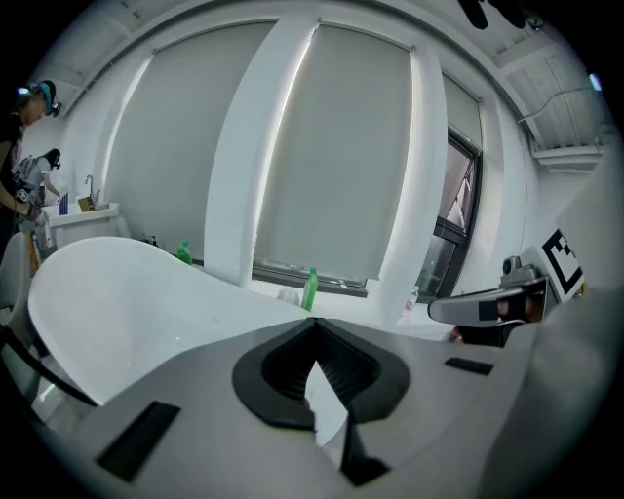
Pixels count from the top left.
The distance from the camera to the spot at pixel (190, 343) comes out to 57 cm.
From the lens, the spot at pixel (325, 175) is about 71 cm away.
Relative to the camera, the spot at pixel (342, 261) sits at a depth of 82 cm.
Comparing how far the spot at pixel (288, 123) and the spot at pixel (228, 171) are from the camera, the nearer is the spot at pixel (228, 171).
